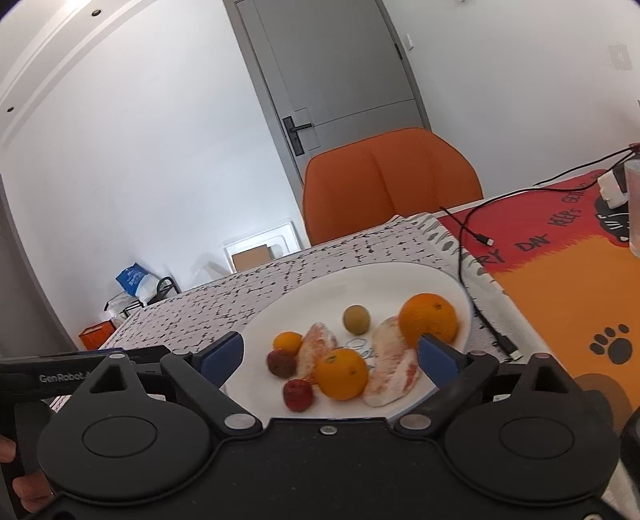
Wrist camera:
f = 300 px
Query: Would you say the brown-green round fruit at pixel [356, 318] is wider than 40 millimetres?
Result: no
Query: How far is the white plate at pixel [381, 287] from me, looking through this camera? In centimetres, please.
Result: 29.6
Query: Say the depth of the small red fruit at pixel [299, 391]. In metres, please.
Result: 0.204
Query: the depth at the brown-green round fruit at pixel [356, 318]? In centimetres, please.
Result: 26.4
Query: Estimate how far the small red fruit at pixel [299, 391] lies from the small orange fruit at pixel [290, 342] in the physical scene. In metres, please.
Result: 0.067
